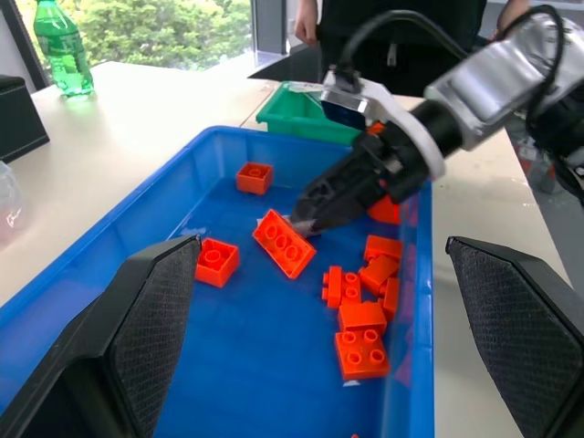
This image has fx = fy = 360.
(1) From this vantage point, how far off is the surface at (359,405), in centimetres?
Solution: 21.3
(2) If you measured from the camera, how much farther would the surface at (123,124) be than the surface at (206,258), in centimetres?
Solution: 27.0
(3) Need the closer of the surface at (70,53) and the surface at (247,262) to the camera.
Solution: surface at (247,262)
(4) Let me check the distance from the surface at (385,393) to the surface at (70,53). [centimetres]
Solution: 67.6
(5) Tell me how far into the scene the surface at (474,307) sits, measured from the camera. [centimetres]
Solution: 8.9
